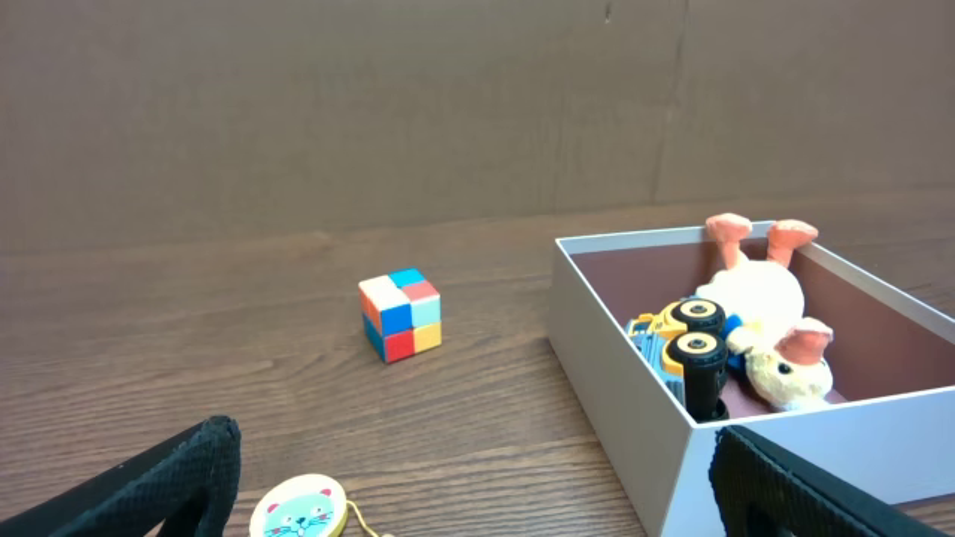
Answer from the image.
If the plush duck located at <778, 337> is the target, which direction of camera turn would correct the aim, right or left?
right

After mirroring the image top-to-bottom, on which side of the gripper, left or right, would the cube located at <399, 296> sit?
left

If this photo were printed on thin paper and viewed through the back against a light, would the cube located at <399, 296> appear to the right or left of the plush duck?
right

